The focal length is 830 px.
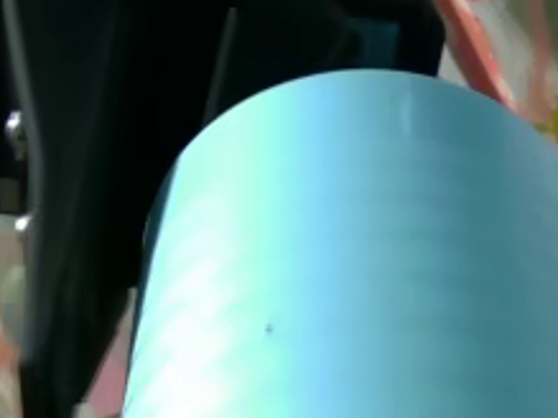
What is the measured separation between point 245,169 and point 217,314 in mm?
22

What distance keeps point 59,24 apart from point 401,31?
69 millimetres

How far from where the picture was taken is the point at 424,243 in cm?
9.1

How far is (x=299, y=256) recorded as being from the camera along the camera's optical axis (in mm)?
92

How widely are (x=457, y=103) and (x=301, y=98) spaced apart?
21mm

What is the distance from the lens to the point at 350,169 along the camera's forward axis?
10.0 cm

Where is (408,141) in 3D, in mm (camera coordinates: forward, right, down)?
(103, 16, -8)

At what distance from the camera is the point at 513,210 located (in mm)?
99

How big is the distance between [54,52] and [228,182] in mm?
51

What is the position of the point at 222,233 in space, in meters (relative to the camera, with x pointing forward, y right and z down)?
(0.100, -0.006, 0.003)

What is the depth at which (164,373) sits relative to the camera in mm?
93

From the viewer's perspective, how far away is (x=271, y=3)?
0.16 meters

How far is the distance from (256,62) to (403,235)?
68 millimetres

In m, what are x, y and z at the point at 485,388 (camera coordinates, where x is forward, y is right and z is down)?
(0.079, 0.021, 0.018)

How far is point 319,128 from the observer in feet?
0.35

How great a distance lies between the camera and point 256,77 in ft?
0.49

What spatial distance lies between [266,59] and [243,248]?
2.48 inches

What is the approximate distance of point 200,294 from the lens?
0.316 ft
